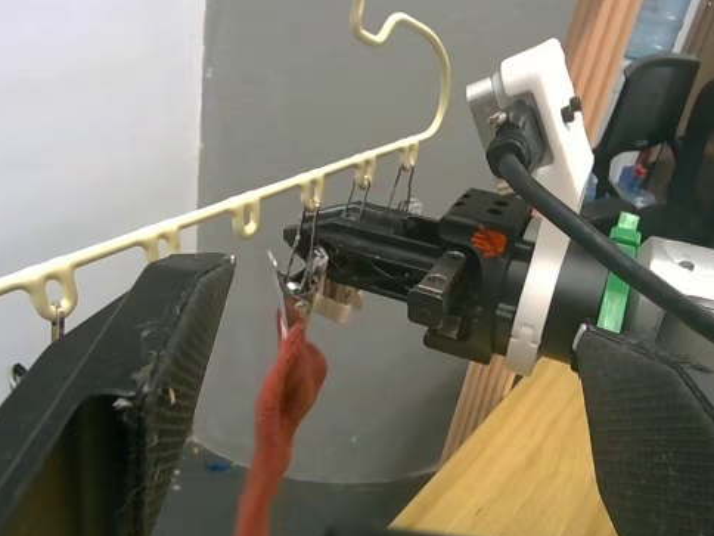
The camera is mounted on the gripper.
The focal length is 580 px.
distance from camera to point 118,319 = 73 millimetres
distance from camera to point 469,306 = 204 millimetres
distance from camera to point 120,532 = 70 millimetres
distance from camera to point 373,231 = 214 millimetres
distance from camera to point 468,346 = 211 millimetres
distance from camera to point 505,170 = 158 millimetres
